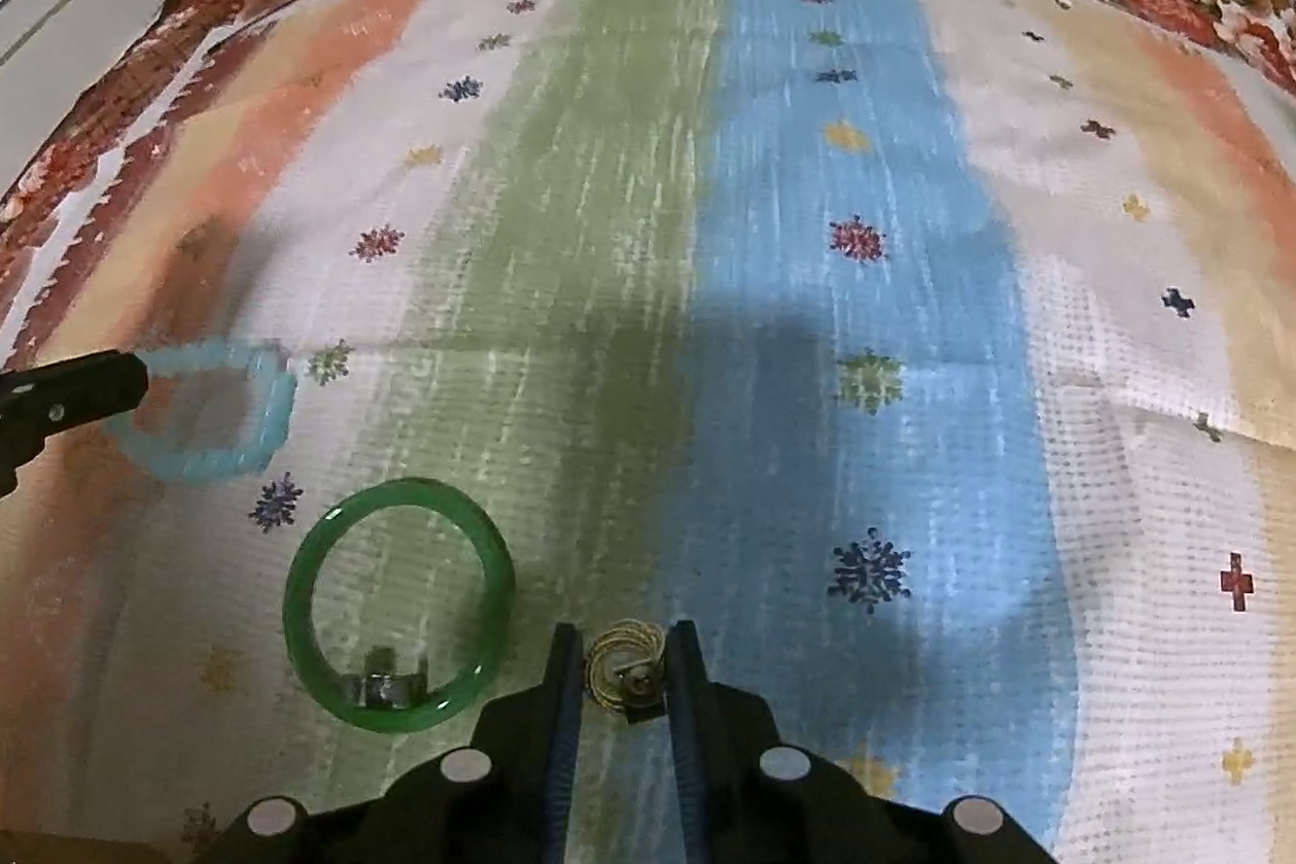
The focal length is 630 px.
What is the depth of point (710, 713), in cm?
9.3
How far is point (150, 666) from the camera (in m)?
0.176
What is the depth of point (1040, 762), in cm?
12.8
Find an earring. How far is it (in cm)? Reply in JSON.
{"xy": [624, 662], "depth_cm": 12.3}
